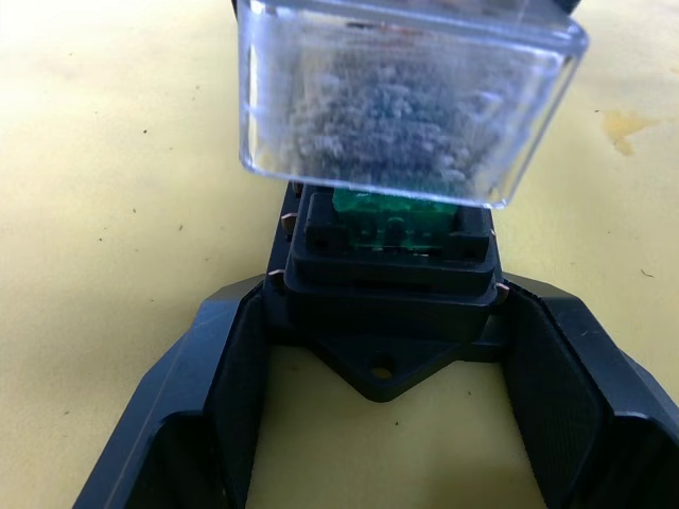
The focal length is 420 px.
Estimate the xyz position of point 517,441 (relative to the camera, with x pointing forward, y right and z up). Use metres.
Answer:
(0.085, 0.038, -0.040)

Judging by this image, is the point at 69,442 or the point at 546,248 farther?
the point at 546,248

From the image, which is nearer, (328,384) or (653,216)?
(328,384)

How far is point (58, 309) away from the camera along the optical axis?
3.91 inches

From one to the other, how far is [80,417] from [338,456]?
0.053m

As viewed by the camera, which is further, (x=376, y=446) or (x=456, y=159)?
(x=376, y=446)

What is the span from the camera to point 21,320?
9.7 cm

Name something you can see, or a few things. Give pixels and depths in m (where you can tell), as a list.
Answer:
- cover (407, 101)
- black fuse box (393, 270): 0.075 m

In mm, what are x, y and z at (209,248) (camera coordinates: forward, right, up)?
(112, -34, 0)

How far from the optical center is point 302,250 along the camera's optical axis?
76 mm

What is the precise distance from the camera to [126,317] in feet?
0.322

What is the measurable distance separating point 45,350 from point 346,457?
7.0 cm

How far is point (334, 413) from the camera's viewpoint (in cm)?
8.7

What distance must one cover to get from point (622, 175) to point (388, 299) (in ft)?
0.345

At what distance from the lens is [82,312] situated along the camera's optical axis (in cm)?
9.9

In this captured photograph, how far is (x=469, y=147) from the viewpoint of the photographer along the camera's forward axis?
6.1 cm

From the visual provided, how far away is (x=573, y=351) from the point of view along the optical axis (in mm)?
64
